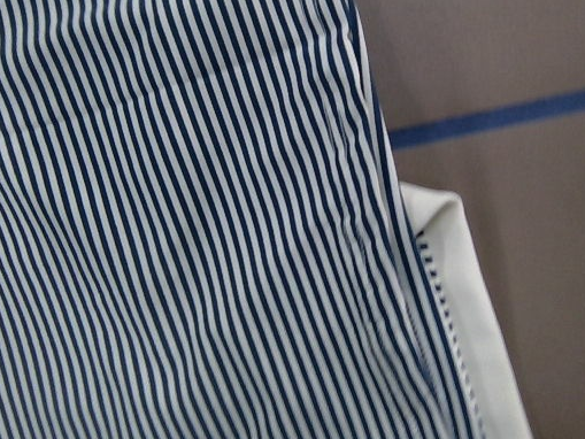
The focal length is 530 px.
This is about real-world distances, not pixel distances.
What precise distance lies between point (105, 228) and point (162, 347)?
0.07 meters

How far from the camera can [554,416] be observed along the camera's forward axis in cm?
25.3

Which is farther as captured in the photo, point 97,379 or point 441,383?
point 97,379

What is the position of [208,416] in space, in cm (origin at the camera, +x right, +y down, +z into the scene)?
(-4.1, 9.6, 25.8)

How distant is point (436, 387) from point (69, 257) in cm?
19.2

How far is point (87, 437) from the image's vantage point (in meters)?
0.27

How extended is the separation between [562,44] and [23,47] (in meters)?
0.26

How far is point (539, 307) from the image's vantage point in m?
0.25

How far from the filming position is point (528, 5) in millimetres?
247

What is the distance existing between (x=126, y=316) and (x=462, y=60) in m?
0.21

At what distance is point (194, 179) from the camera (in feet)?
0.85

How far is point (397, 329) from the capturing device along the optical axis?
0.24 m

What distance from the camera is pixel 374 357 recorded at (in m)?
0.25

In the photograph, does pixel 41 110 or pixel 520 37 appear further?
pixel 41 110

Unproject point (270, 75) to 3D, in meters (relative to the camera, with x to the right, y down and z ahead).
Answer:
(-0.010, -0.069, 0.257)

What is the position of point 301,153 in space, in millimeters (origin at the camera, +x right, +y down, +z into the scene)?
(4, -32, 255)

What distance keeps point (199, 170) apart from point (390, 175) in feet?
0.30

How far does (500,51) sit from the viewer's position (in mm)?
250

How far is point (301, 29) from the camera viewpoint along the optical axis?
0.830 feet

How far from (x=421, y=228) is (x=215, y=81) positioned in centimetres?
12.2

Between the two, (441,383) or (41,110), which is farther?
(41,110)
